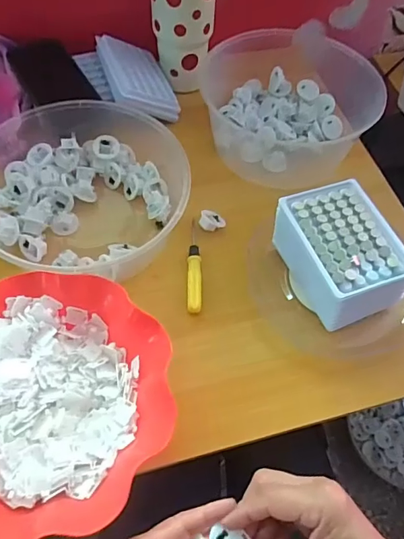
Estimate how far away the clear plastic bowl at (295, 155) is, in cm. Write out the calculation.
Edge pixels: (200, 94), (387, 95)
Real span across the line of sight ≈ 26.4 cm
Span in the image = √((387 - 200)² + (95 - 94)²) = 187 px
Focal length ≈ 450 px
Depth = focal length · real span / span in the image = 450 · 26.4 / 187 = 63.5 cm
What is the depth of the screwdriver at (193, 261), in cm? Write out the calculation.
Edge pixels: (194, 220), (194, 314)
Real span across the line of sight ≈ 10.6 cm
Span in the image = 314 - 220 = 94 px
Depth = focal length · real span / span in the image = 450 · 10.6 / 94 = 50.7 cm
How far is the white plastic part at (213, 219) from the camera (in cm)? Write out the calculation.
Edge pixels: (198, 222), (226, 222)
Real span across the line of sight ≈ 3.3 cm
Span in the image = 226 - 198 = 28 px
Depth = focal length · real span / span in the image = 450 · 3.3 / 28 = 53.0 cm
